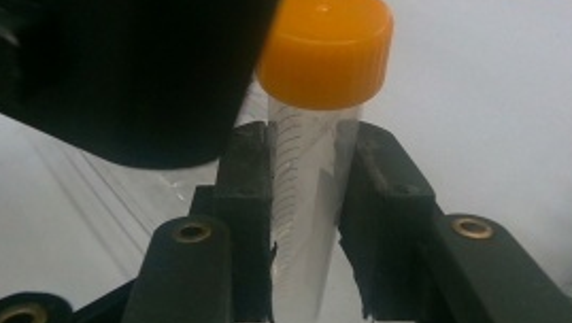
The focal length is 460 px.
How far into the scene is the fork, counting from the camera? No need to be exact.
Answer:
Not in frame
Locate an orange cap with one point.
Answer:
<328, 43>
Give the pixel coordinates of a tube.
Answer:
<311, 207>
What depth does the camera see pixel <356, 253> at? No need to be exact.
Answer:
0.09 m
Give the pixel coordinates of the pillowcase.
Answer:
Not in the image
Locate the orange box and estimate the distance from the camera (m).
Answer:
Can't see any orange box
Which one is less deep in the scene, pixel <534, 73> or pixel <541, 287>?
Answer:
Pixel <541, 287>
